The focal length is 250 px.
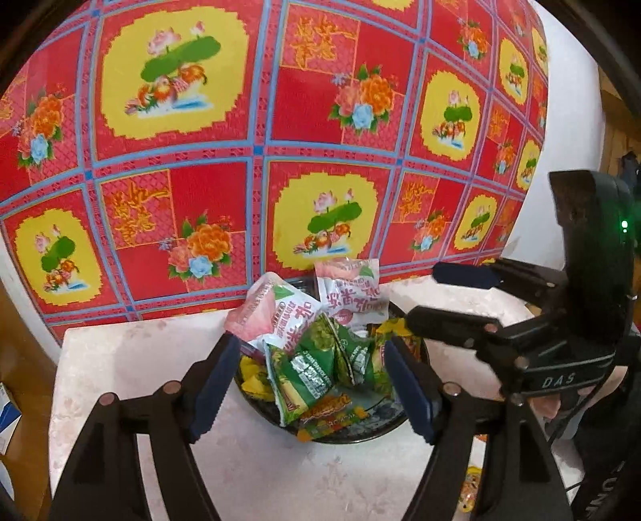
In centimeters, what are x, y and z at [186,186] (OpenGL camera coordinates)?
(-10.0, 6.9, -17.0)

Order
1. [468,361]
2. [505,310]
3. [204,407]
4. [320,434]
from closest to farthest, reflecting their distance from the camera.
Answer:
[204,407], [320,434], [468,361], [505,310]

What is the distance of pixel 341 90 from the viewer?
6.42 inches

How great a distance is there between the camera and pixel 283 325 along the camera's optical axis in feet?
0.61

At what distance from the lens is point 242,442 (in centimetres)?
13.8

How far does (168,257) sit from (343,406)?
193 mm

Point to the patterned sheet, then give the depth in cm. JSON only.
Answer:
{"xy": [224, 160], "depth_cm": 17.0}

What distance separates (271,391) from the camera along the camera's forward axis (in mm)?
142

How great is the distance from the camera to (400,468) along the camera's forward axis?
0.420 ft

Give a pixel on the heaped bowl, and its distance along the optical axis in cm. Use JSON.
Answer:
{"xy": [361, 431], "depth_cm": 14.0}

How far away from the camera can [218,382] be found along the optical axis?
8.5cm

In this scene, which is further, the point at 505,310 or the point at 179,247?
the point at 505,310

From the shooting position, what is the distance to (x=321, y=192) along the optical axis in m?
0.22

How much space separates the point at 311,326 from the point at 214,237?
11.9 cm

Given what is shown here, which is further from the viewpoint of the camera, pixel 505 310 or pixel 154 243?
pixel 505 310

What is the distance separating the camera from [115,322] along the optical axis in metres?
0.21

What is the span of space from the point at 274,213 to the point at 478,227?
1.182 feet

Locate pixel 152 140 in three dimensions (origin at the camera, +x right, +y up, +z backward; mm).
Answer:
(-119, 100, -135)

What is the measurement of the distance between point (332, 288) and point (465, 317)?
135 millimetres
